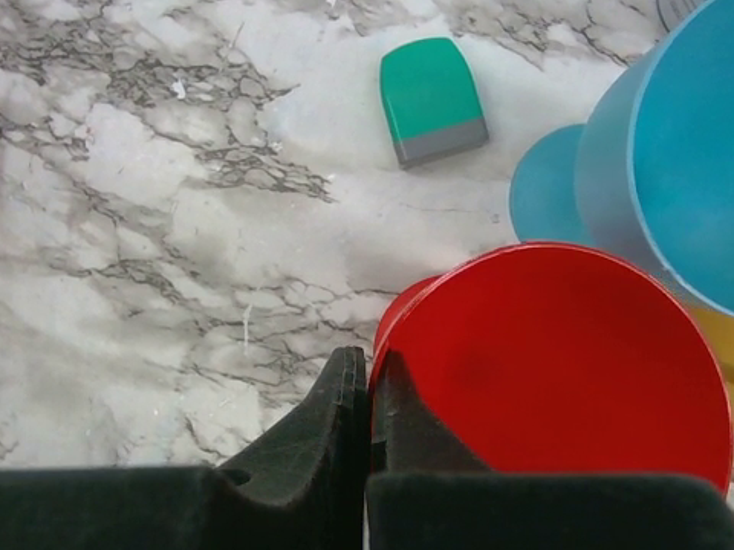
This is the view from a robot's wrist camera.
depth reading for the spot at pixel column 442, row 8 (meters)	0.291
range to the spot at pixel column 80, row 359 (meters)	0.310
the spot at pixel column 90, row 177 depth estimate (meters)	0.304
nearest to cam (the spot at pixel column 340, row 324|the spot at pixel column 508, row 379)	spot at pixel column 508, row 379
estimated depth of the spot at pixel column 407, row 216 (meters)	0.297
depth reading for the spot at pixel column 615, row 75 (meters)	0.289
